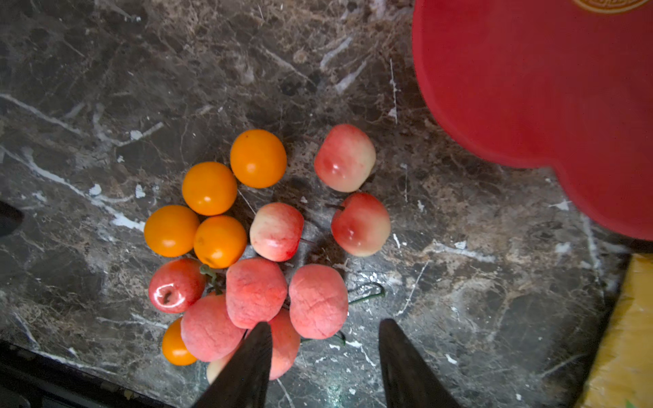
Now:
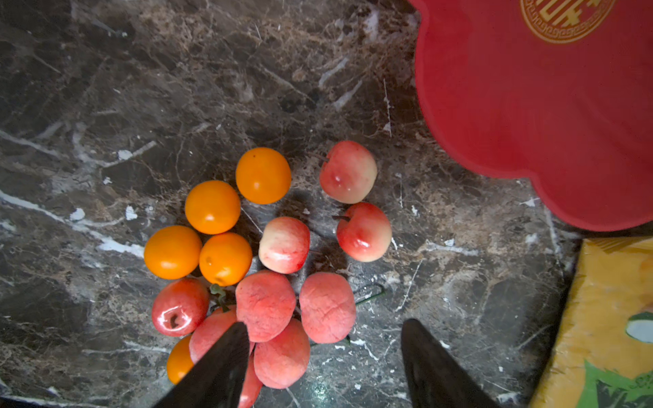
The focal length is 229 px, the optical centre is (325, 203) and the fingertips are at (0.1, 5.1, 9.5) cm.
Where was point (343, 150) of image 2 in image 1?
[337, 133]
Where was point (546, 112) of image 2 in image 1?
[586, 96]
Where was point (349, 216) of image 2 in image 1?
[344, 206]
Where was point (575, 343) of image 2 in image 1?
[615, 380]
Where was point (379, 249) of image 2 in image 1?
[375, 243]
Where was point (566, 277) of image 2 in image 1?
[607, 298]
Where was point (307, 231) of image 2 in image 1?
[301, 219]
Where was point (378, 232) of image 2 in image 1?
[373, 225]
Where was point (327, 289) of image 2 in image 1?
[315, 281]
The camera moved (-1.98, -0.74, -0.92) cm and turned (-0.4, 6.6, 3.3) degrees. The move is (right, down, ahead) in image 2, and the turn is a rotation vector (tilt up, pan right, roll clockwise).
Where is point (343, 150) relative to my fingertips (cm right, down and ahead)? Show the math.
Same point in image 1: (337, 133)
Lens distortion: small
With the camera's turn undone = (337, 133) rotated by (0.4, -6.6, -3.3) degrees = (306, 131)
Parallax in x = 306 - 343 = -37 px
Pixels from centre = 306 - 325 = -19 px
Depth = (focal length * move right - pixels from centre * move ahead) / parallax = (229 * (-1.98) - (-19) * (-0.92)) / (-37) = (-453.42 - 17.48) / (-37) = -470.9 / (-37) = 12.7 cm
Right of the camera: about 1.0 cm
Down from the camera: about -2.7 cm
Offset = (right, down, depth) - fingertips = (1.0, -2.7, 12.7) - (0.1, 5.1, 9.5) = (0.9, -7.8, 3.2) cm
Would the fingertips close on that exact spot? no
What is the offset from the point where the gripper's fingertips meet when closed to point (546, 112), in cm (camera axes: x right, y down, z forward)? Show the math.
Same point in image 1: (586, 96)
Lens distortion: small
With the camera's turn undone = (586, 96) rotated by (0.4, -6.6, -3.3) degrees = (527, 93)
Parallax in x = 527 - 546 = -19 px
Pixels from centre = 527 - 325 = 202 px
Depth = (focal length * move right - pixels from centre * move ahead) / parallax = (229 * (-1.98) - 202 * (-0.92)) / (-19) = (-453.42 - (-185.84)) / (-19) = -267.58 / (-19) = 14.1 cm
Right of the camera: about 13.7 cm
Down from the camera: about -5.2 cm
Offset = (right, down, depth) - fingertips = (13.7, -5.2, 14.1) - (0.1, 5.1, 9.5) = (13.6, -10.3, 4.6) cm
Would the fingertips close on that exact spot? no
